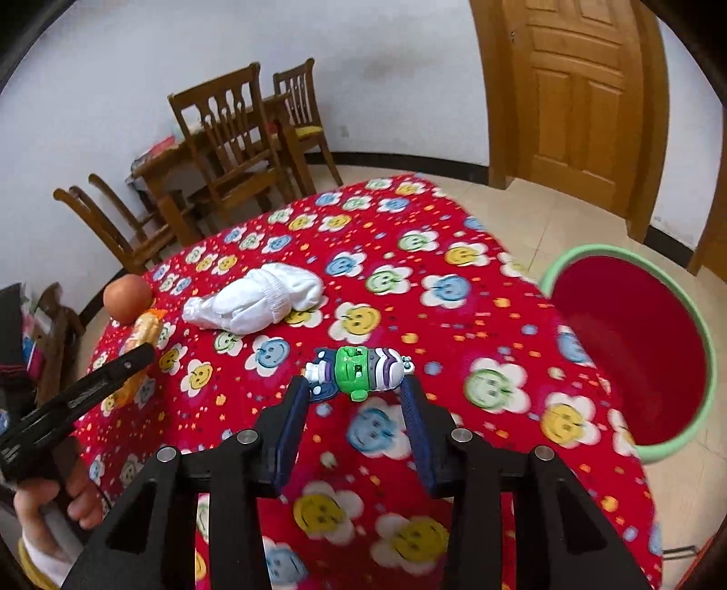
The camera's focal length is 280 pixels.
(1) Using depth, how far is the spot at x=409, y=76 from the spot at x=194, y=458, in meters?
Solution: 1.801 meters
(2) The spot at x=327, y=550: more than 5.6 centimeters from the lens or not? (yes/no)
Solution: yes
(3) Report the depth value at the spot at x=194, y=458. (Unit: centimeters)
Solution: 6.5 centimeters
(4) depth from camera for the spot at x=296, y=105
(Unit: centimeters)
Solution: 141.1 centimeters
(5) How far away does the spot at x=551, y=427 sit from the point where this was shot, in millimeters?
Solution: 121 millimeters
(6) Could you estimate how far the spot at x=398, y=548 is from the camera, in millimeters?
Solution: 101 millimeters
